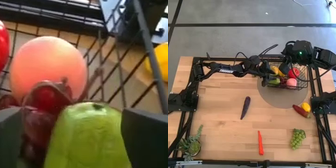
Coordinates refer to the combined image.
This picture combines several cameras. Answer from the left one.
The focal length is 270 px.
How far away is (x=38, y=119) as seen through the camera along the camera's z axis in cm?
17.8

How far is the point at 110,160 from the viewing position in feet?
0.453

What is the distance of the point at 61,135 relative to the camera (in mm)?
144

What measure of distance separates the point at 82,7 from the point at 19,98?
0.240 m

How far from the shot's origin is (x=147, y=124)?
3.75 inches

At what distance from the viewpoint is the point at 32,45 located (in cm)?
25.5

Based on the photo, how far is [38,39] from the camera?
260mm

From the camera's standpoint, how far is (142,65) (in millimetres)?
402

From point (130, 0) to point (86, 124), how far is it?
1.106ft

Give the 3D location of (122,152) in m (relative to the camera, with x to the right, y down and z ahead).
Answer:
(0.019, 0.034, 0.140)

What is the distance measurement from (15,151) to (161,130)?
0.049m

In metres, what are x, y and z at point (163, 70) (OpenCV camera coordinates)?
(0.100, -0.018, 0.362)

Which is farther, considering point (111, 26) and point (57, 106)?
point (111, 26)

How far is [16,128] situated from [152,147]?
0.046m

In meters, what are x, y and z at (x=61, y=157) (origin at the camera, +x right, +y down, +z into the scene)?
(-0.012, 0.038, 0.142)

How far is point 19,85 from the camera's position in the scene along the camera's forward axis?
0.243 m

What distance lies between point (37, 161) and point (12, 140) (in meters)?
0.102

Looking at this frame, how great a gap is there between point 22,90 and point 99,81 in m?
0.139

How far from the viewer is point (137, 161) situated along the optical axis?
0.335 ft
